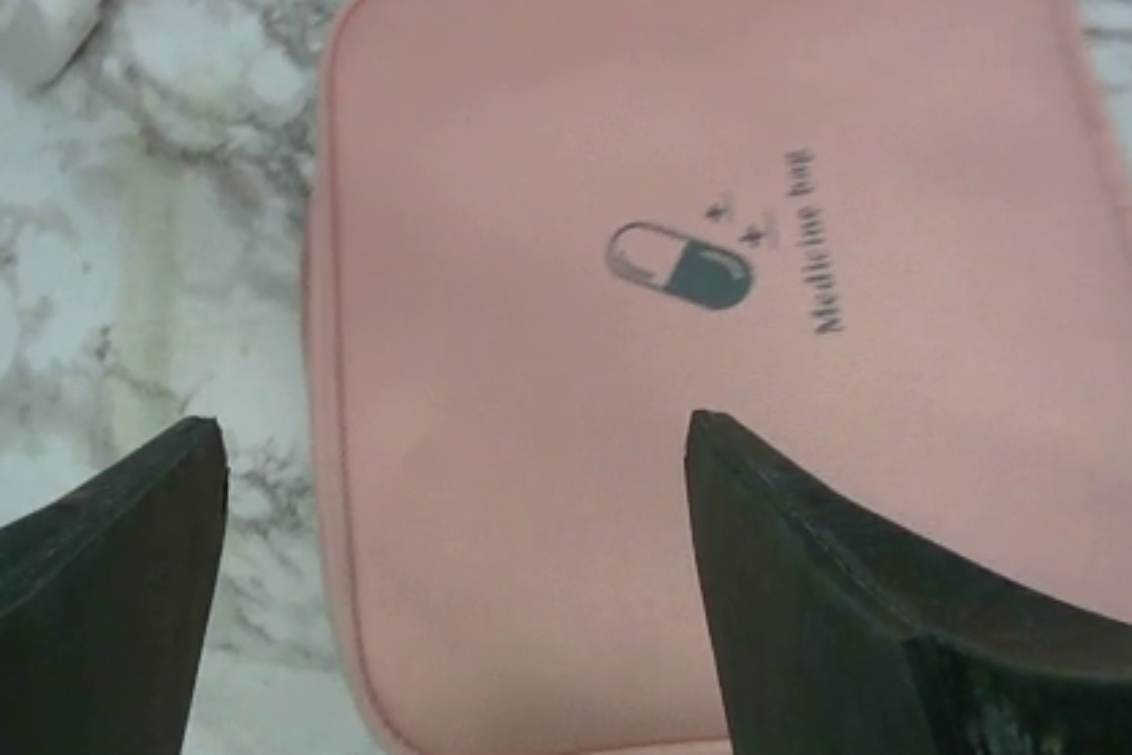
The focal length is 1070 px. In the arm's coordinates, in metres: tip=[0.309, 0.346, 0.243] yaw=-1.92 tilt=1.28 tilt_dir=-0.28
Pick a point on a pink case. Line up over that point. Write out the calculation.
Pink case: at (756, 153)
Where the gripper would land: (595, 576)
Gap right in the image ~ 0.050 m
Gap up in the image ~ 0.110 m
Image right, in the arm's axes = (cos(yaw), sin(yaw)) = (cos(-1.92), sin(-1.92)) = (-0.342, -0.940)
Image up, in the arm's axes = (-sin(yaw), cos(yaw)) = (0.940, -0.342)
Move = gap right * image right + gap up * image up = 0.050 * (-0.342, -0.940) + 0.110 * (0.940, -0.342) = (0.086, -0.085) m
New position = tip + move = (0.309, 0.346) + (0.086, -0.085) = (0.395, 0.261) m
Length of the move = sqrt(0.086**2 + (-0.085)**2) = 0.121 m
Lined up to begin with (within 0.02 m)? 0.121 >= 0.02, so no
